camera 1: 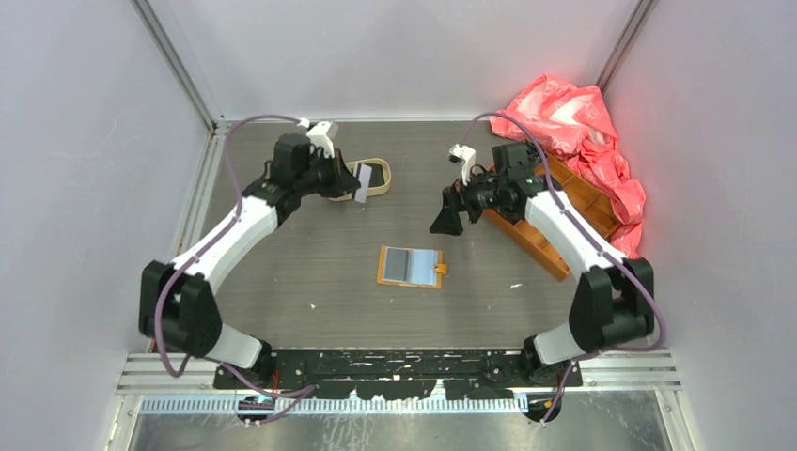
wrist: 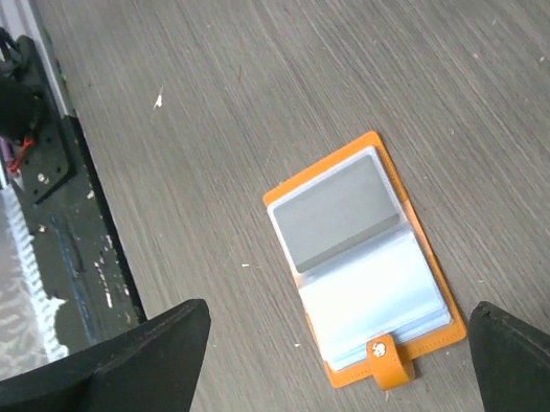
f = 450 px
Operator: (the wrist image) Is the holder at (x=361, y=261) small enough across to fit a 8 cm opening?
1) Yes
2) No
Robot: 2
